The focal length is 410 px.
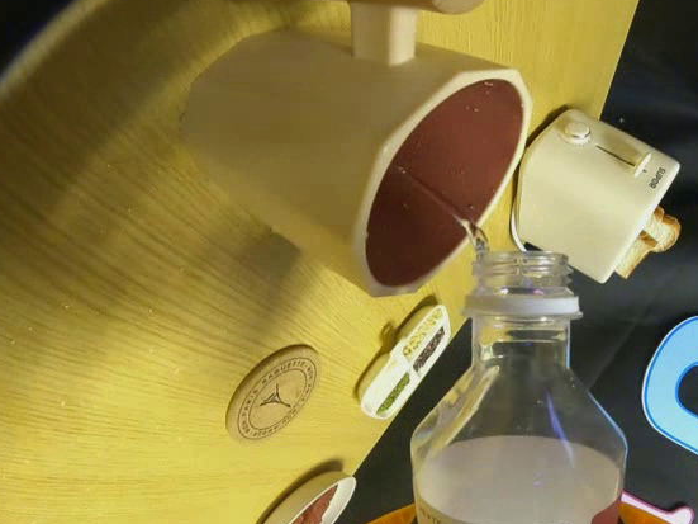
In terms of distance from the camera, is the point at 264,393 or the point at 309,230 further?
the point at 264,393

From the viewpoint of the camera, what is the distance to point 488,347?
9.7cm

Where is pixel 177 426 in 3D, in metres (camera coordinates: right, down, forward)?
(-0.108, 0.095, 0.209)

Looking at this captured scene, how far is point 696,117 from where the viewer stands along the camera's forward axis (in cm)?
70.1

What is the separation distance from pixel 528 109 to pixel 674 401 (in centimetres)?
73.8

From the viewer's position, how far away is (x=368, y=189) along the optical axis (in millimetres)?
87

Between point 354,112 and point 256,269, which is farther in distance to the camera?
point 256,269

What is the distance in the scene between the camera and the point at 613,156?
36.7 cm

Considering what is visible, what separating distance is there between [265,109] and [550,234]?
464 millimetres

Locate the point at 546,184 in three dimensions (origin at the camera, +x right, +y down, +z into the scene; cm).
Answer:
(20.6, -10.4, 41.2)

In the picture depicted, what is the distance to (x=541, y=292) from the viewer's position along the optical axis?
0.090m

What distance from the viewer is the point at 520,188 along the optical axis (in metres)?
0.454

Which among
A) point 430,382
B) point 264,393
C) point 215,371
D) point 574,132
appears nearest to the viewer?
point 215,371

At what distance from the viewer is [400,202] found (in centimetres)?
14.6

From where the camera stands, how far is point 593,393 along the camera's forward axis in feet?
1.950

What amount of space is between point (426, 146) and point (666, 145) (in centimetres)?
95.3

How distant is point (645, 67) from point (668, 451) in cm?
99.6
